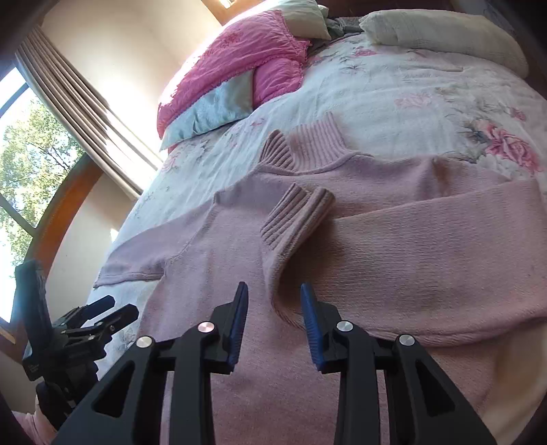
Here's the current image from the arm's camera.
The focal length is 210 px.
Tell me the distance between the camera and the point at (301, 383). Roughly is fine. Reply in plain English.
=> Estimated at 14 centimeters.
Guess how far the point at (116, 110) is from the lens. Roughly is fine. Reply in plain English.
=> Roughly 91 centimeters from the viewpoint.
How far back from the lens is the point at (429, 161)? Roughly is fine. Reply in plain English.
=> About 16 centimeters from the camera.
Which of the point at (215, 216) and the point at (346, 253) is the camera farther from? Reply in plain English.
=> The point at (215, 216) is the farther one.
